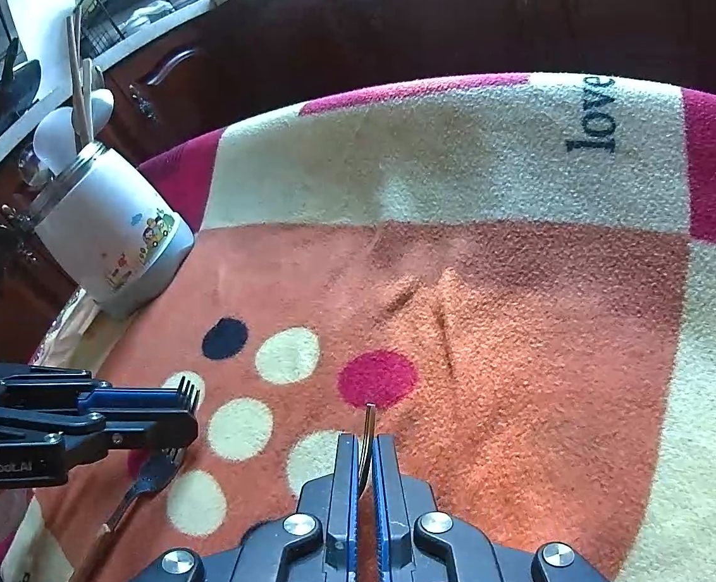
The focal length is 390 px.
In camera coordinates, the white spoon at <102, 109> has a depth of 9.6 inches.
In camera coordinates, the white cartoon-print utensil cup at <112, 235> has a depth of 9.7 inches.
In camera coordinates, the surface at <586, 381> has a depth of 4.7 inches.
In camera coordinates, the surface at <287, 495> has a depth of 5.4 inches.
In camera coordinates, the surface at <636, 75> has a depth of 22.0 inches.
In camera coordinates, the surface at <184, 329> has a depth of 9.3 inches.
